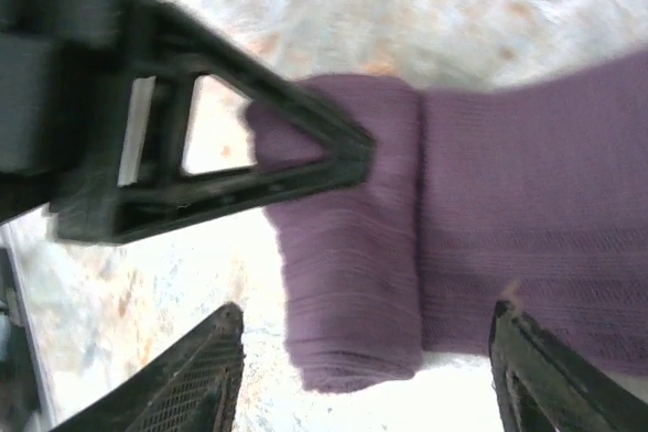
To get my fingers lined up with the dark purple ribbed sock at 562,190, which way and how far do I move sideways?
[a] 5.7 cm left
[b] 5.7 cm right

b

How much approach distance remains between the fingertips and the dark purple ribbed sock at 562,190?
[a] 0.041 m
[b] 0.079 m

a

